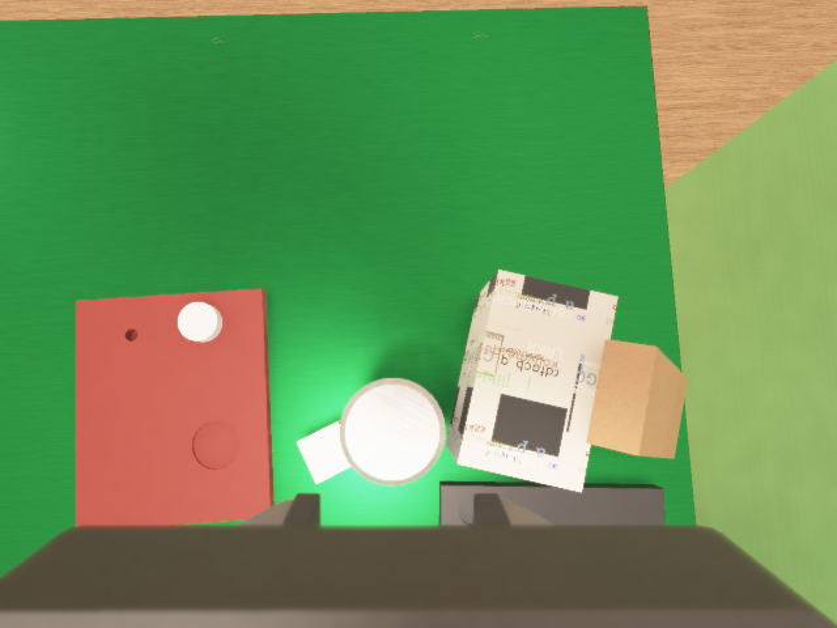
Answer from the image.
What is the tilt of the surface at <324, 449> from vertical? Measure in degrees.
90 degrees

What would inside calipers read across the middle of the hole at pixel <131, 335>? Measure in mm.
10 millimeters

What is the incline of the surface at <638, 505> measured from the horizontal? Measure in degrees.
0 degrees

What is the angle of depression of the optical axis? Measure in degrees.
83 degrees

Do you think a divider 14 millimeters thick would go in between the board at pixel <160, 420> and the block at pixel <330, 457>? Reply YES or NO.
YES

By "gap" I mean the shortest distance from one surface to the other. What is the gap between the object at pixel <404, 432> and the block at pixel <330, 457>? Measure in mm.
6 millimeters

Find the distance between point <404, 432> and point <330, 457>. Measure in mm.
107 millimeters

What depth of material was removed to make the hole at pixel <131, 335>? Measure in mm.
11 millimeters

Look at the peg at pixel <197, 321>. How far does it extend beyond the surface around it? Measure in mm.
14 millimeters

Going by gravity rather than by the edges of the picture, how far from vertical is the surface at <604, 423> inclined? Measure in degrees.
57 degrees

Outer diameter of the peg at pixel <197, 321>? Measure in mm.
31 millimeters

